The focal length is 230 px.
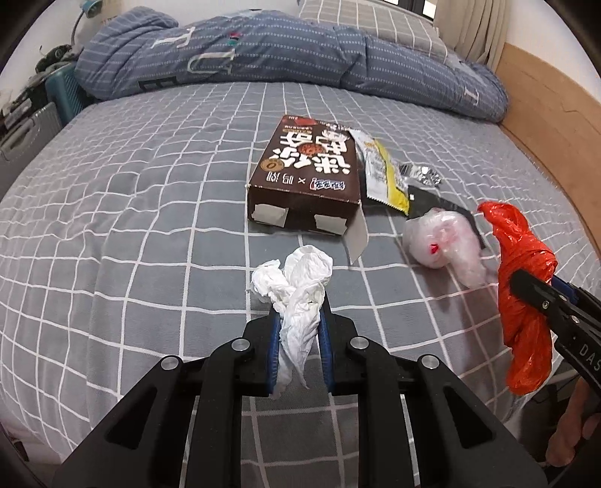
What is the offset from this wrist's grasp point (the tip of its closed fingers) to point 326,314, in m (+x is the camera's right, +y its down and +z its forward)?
(0.012, -0.007, -0.037)

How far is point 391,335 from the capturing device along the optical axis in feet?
0.511

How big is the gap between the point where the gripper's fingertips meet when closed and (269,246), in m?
0.081

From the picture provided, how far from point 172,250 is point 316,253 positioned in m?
0.127

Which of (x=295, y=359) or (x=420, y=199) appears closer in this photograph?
(x=295, y=359)

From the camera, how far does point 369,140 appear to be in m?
0.243

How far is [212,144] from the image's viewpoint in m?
0.294

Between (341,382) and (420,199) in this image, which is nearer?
(341,382)

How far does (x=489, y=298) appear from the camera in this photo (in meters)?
0.177

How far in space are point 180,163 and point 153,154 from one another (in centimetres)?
7.3

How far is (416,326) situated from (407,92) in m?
0.776

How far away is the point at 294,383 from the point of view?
0.425ft

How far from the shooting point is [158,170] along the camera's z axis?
0.246 m

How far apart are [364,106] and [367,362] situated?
638 mm

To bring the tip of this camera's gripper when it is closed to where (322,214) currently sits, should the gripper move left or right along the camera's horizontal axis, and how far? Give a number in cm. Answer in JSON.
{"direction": "right", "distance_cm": 2.0}

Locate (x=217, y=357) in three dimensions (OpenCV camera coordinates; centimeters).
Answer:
(-2.6, 3.6, 6.5)

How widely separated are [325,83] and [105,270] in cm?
72.9

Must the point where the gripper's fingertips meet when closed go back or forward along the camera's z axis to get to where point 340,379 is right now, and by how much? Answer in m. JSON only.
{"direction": "back", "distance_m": 0.069}

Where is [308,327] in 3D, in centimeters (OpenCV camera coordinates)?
(0.4, 3.2, 8.9)

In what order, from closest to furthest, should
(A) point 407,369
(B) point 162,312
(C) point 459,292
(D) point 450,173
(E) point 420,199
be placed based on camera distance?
(A) point 407,369, (B) point 162,312, (C) point 459,292, (E) point 420,199, (D) point 450,173

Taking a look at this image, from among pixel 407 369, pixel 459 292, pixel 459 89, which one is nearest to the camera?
pixel 407 369

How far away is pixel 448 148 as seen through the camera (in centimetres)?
41.5

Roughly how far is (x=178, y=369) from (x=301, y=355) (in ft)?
0.160

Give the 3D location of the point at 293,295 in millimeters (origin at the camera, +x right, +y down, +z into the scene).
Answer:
(-2, 22, 105)

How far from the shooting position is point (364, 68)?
0.532 meters

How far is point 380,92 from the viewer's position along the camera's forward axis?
1.953ft

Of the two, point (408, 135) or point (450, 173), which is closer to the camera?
point (450, 173)
